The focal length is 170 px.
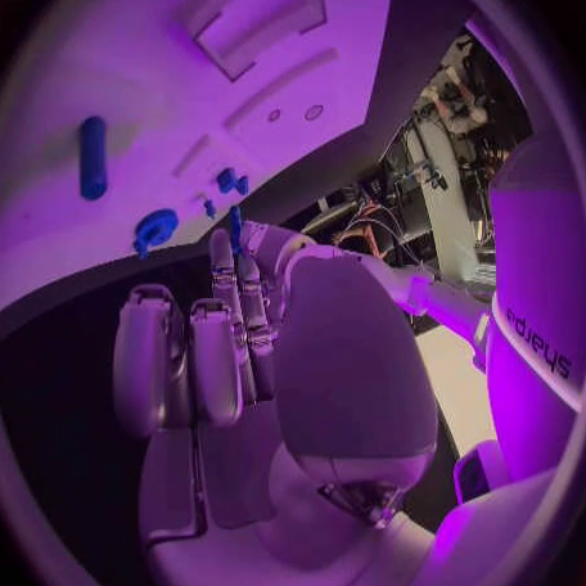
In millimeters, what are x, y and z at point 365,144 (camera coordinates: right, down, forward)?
(160, -258, 306)

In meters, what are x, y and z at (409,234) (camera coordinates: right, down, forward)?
(0.980, -0.396, 1.240)

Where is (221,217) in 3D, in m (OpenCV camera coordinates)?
(-0.146, -0.125, 0.324)

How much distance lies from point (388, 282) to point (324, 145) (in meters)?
0.299

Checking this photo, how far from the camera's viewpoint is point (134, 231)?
0.538ft

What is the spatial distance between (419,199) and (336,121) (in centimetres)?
148.8

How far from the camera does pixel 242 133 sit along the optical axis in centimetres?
14.0

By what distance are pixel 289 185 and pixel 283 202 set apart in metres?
0.101

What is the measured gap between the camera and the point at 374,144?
0.323 meters

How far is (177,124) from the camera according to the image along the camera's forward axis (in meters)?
0.090

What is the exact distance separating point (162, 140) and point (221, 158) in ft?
0.242

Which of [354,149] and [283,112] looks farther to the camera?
[354,149]

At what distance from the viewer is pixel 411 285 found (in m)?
0.432

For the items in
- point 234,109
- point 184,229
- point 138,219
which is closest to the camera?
point 234,109

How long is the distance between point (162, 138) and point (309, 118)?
155mm

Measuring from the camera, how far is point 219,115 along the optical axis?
0.107 meters

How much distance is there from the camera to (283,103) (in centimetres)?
12.5

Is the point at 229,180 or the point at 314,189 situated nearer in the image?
the point at 229,180

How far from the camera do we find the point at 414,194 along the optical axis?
118.9cm

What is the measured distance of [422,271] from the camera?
0.428 m

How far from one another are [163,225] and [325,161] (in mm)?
313

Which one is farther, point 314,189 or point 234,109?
point 314,189

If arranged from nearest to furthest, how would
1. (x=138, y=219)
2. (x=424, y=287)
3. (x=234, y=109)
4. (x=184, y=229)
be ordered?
(x=234, y=109), (x=138, y=219), (x=184, y=229), (x=424, y=287)
